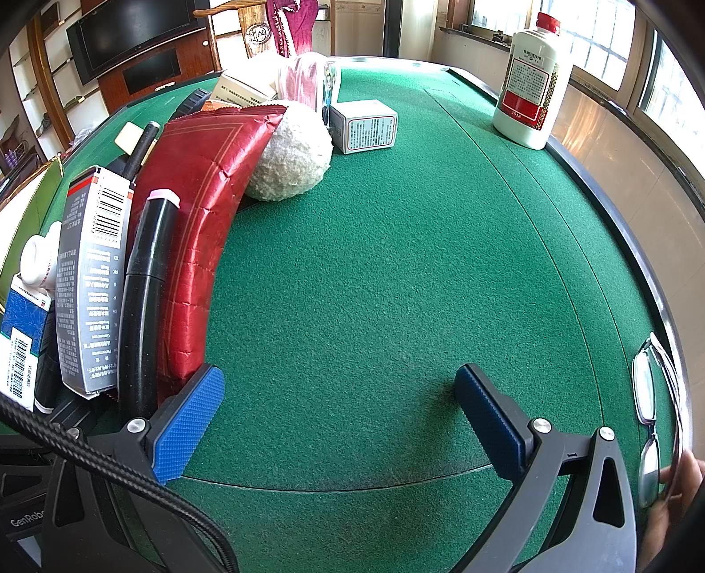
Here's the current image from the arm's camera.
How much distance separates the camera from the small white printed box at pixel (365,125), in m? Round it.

0.17 m or so.

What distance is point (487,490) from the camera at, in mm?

Close to 79 mm.

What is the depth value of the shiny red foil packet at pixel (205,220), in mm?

The shiny red foil packet at pixel (205,220) sits about 92 mm away.

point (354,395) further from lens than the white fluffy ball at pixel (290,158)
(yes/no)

no

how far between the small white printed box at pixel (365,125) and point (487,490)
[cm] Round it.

About 22 cm.

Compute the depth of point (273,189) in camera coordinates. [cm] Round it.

Point (273,189) sits about 14 cm away.

